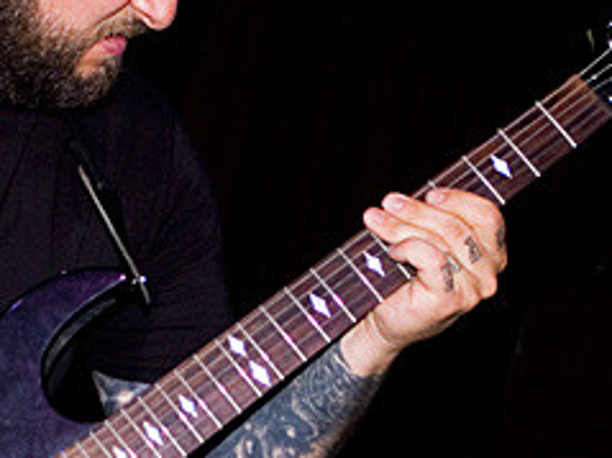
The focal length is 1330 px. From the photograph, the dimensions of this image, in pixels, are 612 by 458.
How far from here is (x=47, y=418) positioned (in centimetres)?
197

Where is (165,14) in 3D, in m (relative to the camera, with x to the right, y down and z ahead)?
(-0.23, -0.34, 2.12)

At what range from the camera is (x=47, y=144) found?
2.20 meters

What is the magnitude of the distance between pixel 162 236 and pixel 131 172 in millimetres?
135

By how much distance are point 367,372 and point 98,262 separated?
1.59 ft

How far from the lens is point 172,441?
2.01m

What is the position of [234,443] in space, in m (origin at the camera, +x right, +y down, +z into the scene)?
(-0.13, 0.38, 2.33)

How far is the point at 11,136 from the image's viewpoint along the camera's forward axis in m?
2.14

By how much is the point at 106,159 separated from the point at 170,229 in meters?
0.18

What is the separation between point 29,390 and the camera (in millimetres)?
1968

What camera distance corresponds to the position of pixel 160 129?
2384 mm

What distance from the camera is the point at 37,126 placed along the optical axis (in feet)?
7.20

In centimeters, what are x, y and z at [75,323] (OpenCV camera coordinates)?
(-35, 15, 203)

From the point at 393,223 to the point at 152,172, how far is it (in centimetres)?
51

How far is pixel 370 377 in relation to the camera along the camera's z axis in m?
2.21

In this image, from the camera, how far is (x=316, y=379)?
226 cm
